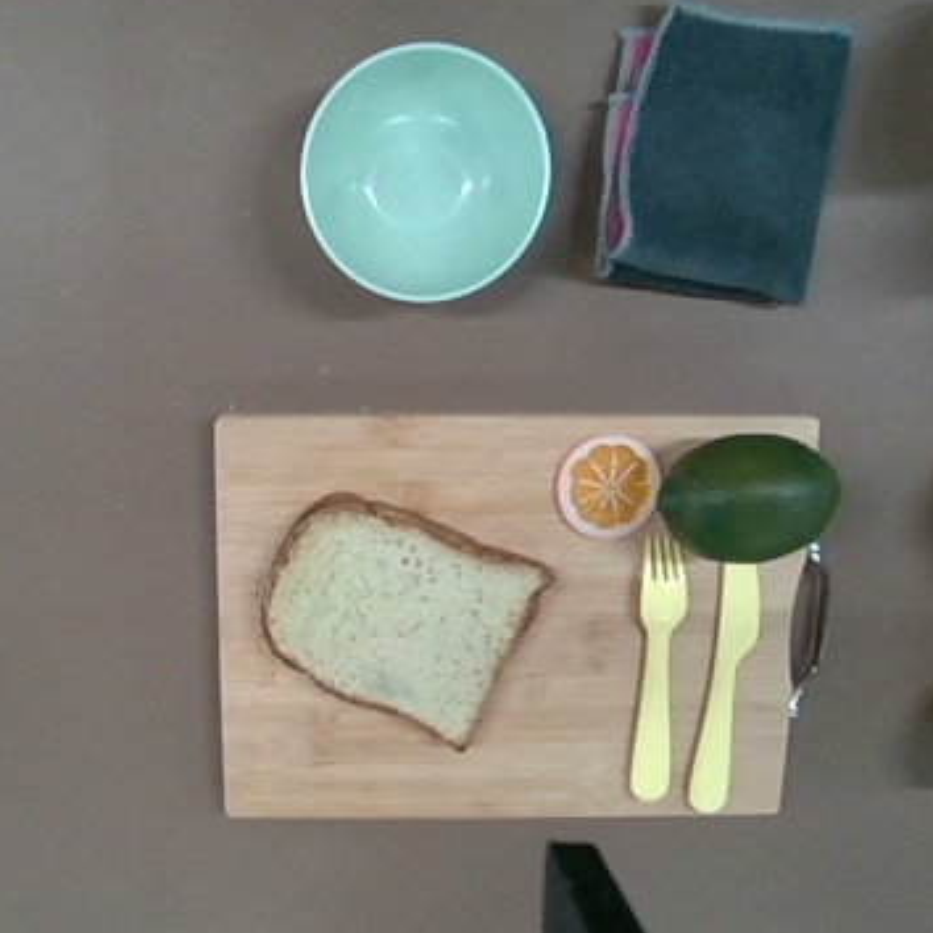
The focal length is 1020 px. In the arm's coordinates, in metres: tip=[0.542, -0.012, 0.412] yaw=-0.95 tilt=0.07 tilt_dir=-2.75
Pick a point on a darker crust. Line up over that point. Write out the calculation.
Darker crust: at (341, 502)
Spot straight below the gripper: (304, 470)
Gap right in the image ≈ 0.019 m
Gap up in the image ≈ -0.016 m
Image right, in the arm's axes = (cos(yaw), sin(yaw)) = (cos(-0.95), sin(-0.95)) = (0.582, -0.813)
Image up, in the arm's axes = (-sin(yaw), cos(yaw)) = (0.813, 0.582)
Move = gap right * image right + gap up * image up = 0.019 * (0.582, -0.813) + (-0.016) * (0.813, 0.582) = (-0.002, -0.025) m
Target = tip + move = (0.542, -0.012) + (-0.002, -0.025) = (0.540, -0.037) m
Length of the move = sqrt((-0.002)^2 + (-0.025)^2) = 0.025 m
Lined up before moving (within 0.02 m)? 0.025 >= 0.02, so no
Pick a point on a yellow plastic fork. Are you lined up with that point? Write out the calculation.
Yellow plastic fork: at (662, 570)
Spot straight below the gripper: (304, 470)
Gap right in the image ≈ 0.196 m
Gap up in the image ≈ -0.058 m
Image right, in the arm's axes = (cos(yaw), sin(yaw)) = (cos(-0.95), sin(-0.95)) = (0.582, -0.813)
Image up, in the arm's axes = (-sin(yaw), cos(yaw)) = (0.813, 0.582)
Move = gap right * image right + gap up * image up = 0.196 * (0.582, -0.813) + (-0.058) * (0.813, 0.582) = (0.067, -0.193) m
Target = tip + move = (0.542, -0.012) + (0.067, -0.193) = (0.609, -0.205) m
Length of the move = sqrt(0.067^2 + (-0.193)^2) = 0.204 m
Lined up (within 0.02 m)? 0.204 >= 0.02, so no
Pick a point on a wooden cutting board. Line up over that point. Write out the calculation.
Wooden cutting board: at (309, 752)
Spot straight below the gripper: (304, 470)
Gap right in the image ≈ -0.001 m
Gap up in the image ≈ -0.168 m
Image right, in the arm's axes = (cos(yaw), sin(yaw)) = (cos(-0.95), sin(-0.95)) = (0.582, -0.813)
Image up, in the arm's axes = (-sin(yaw), cos(yaw)) = (0.813, 0.582)
Move = gap right * image right + gap up * image up = -0.001 * (0.582, -0.813) + (-0.168) * (0.813, 0.582) = (-0.137, -0.097) m
Target = tip + move = (0.542, -0.012) + (-0.137, -0.097) = (0.405, -0.109) m
Length of the move = sqrt((-0.137)^2 + (-0.097)^2) = 0.168 m
Lined up before moving (within 0.02 m)? 0.168 >= 0.02, so no
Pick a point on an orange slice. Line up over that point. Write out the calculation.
Orange slice: at (610, 475)
Spot straight below the gripper: (304, 470)
Gap right in the image ≈ 0.165 m
Gap up in the image ≈ -0.005 m
Image right, in the arm's axes = (cos(yaw), sin(yaw)) = (cos(-0.95), sin(-0.95)) = (0.582, -0.813)
Image up, in the arm's axes = (-sin(yaw), cos(yaw)) = (0.813, 0.582)
Move = gap right * image right + gap up * image up = 0.165 * (0.582, -0.813) + (-0.005) * (0.813, 0.582) = (0.092, -0.137) m
Target = tip + move = (0.542, -0.012) + (0.092, -0.137) = (0.634, -0.149) m
Length of the move = sqrt(0.092^2 + (-0.137)^2) = 0.165 m
Lined up before moving (within 0.02 m)? 0.165 >= 0.02, so no
